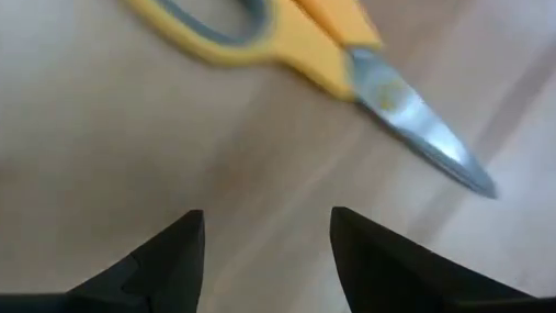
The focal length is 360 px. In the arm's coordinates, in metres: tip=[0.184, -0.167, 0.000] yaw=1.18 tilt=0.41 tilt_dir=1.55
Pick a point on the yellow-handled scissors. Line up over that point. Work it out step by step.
Yellow-handled scissors: at (313, 33)
Going straight down, the gripper lands at: (253, 214)
Offset right in the picture ≈ 0.019 m
Offset up in the picture ≈ 0.058 m
Picture right, in the arm's axes = (cos(yaw), sin(yaw)) = (cos(1.18), sin(1.18)) = (0.381, 0.925)
Picture up, in the arm's axes = (-sin(yaw), cos(yaw)) = (-0.925, 0.381)
Move = offset right × picture right + offset up × picture up = 0.019 × (0.381, 0.925) + 0.058 × (-0.925, 0.381) = (-0.046, 0.040) m
Goal = tip + move = (0.184, -0.167) + (-0.046, 0.040) = (0.138, -0.127) m
Length of the move = √((-0.046)² + 0.040²) = 0.061 m
Already lined up (within 0.02 m)? 0.061 ≥ 0.02, so no
